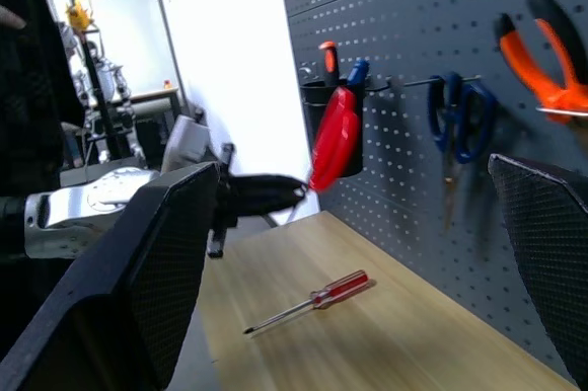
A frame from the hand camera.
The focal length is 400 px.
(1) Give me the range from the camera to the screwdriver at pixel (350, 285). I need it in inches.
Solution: 22.0 in
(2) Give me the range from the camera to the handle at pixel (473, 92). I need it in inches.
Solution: 14.0 in
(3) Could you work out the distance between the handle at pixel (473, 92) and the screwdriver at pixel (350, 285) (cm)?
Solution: 32.9 cm
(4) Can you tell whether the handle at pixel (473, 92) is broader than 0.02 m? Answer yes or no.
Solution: yes
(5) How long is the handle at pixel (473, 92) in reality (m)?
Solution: 0.071 m
